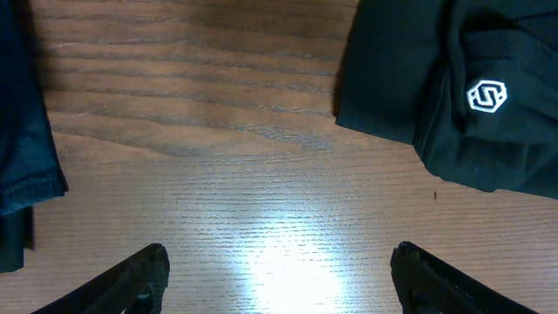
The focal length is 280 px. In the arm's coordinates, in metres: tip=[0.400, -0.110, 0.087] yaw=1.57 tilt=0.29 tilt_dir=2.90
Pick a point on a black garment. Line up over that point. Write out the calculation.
Black garment: at (432, 47)
Spot straight below the gripper: (269, 183)
Gap right in the image ≈ 0.100 m
Gap up in the image ≈ 0.088 m
Image right, in the arm's axes = (cos(yaw), sin(yaw)) = (cos(1.57), sin(1.57)) = (0.001, 1.000)
Image up, in the arm's axes = (-sin(yaw), cos(yaw)) = (-1.000, 0.001)
Move = gap right × image right + gap up × image up = 0.100 × (0.001, 1.000) + 0.088 × (-1.000, 0.001) = (-0.088, 0.100) m
Goal = tip + move = (0.400, -0.110) + (-0.088, 0.100) = (0.312, -0.010) m
Distance to move = √((-0.088)² + 0.100²) = 0.133 m
Lined up to begin with (within 0.02 m)? 0.133 ≥ 0.02, so no
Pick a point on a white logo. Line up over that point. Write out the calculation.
White logo: at (486, 94)
Spot straight below the gripper: (269, 183)
Gap right in the image ≈ 0.114 m
Gap up in the image ≈ 0.058 m
Image right, in the arm's axes = (cos(yaw), sin(yaw)) = (cos(1.57), sin(1.57)) = (0.001, 1.000)
Image up, in the arm's axes = (-sin(yaw), cos(yaw)) = (-1.000, 0.001)
Move = gap right × image right + gap up × image up = 0.114 × (0.001, 1.000) + 0.058 × (-1.000, 0.001) = (-0.058, 0.114) m
Goal = tip + move = (0.400, -0.110) + (-0.058, 0.114) = (0.342, 0.004) m
Distance to move = √((-0.058)² + 0.114²) = 0.128 m
Lined up to begin with (within 0.02 m)? 0.128 ≥ 0.02, so no
